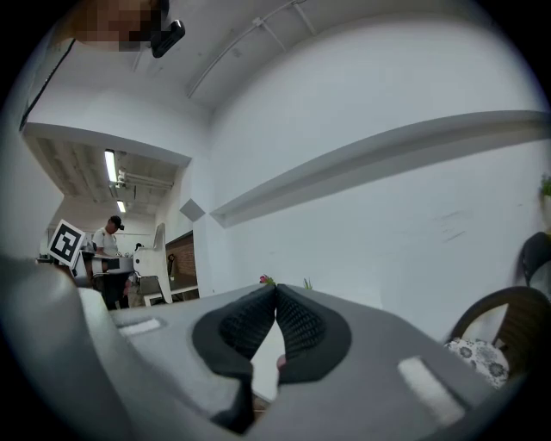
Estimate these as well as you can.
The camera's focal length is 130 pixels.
In this image, the depth of the spot at (366,121) is roughly 0.456 meters.
Between the spot at (275,170) and the spot at (208,277), the distance is 1.102 meters.
The spot at (178,211) is more remote from the camera than the spot at (275,170) by 1.310 meters.
From the lens, the spot at (388,265) is about 0.501 meters away.
The spot at (375,234) and the spot at (178,211) sit about 2.756 meters from each other.
The distance from the camera to the spot at (375,234) is 0.556 meters.
Taking depth into account, the spot at (366,121) and the spot at (377,136) are 0.095 meters apart.
When the spot at (377,136) and the spot at (208,277) are compared by distance to the camera, the closer is the spot at (377,136).
